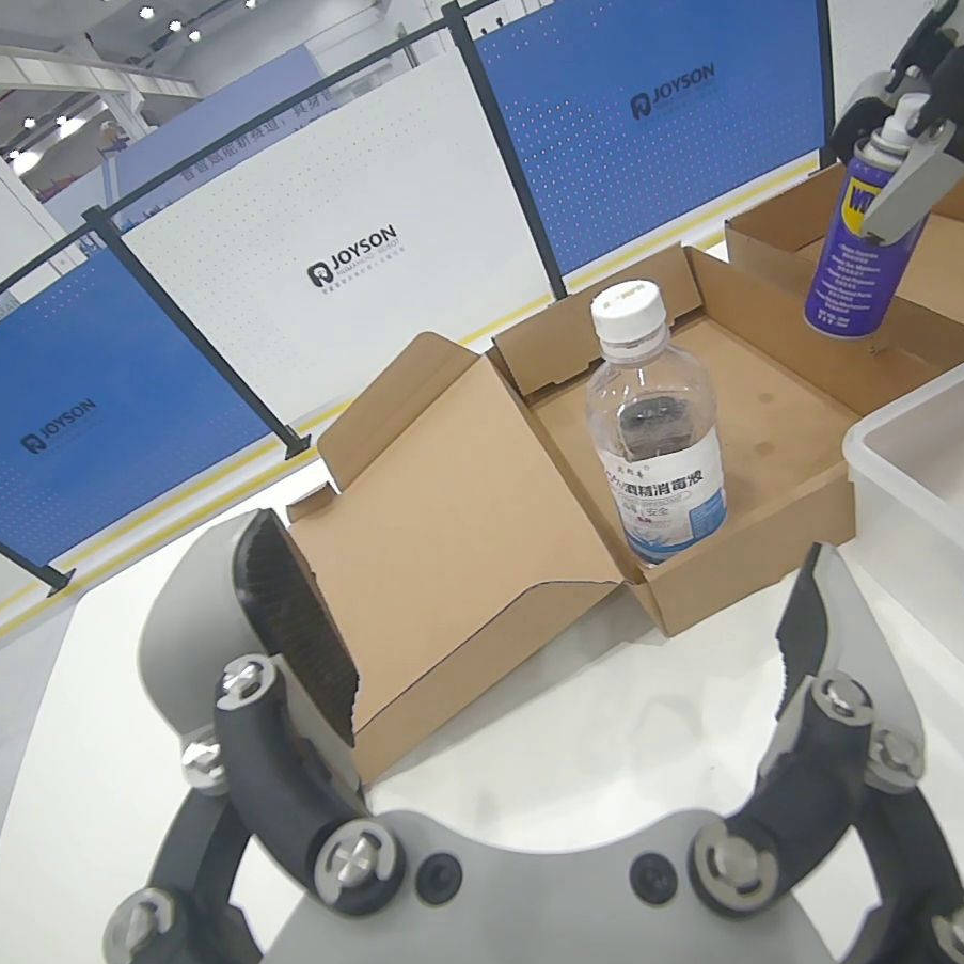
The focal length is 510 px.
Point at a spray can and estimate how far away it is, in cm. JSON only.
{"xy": [857, 273], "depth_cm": 25.9}
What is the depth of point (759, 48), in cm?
203.3
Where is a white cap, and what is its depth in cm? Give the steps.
Location: (629, 313)
Opposite edges: (621, 283), (639, 356)
Size in pixels = sqrt((639 - 621)**2 + (356 - 283)**2) = 75 px
True size ~ 3.2 cm
Distance from the camera = focal length * true size / size in pixels = 510 * 3.2 / 75 = 21.8 cm
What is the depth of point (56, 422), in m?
2.133
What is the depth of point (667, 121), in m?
2.132
